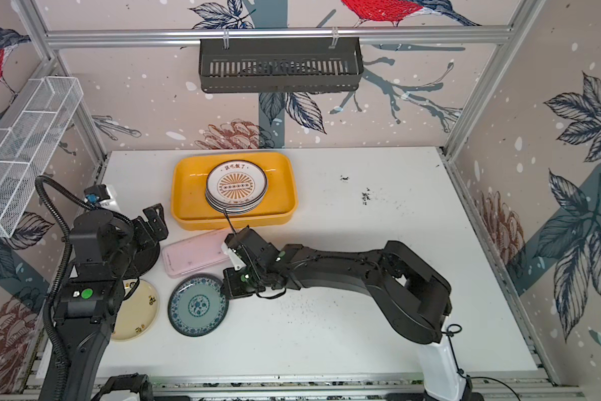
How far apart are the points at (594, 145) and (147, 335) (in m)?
1.011
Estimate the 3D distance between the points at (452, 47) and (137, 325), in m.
1.079
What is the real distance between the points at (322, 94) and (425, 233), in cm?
49.9
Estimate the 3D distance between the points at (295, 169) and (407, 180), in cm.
35.2
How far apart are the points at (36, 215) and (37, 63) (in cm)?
39.1
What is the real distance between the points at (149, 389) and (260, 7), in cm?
88.5
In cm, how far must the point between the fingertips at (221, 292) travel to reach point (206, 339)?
11.2
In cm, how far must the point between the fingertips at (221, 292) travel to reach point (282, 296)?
18.2
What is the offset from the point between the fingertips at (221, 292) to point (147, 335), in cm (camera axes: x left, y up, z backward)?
16.5, -8.4, 5.5
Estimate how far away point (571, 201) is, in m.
0.770
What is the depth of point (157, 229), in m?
0.687
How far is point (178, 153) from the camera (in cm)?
123.8
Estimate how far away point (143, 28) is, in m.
0.938
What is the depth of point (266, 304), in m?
0.892
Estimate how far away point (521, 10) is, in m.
0.890
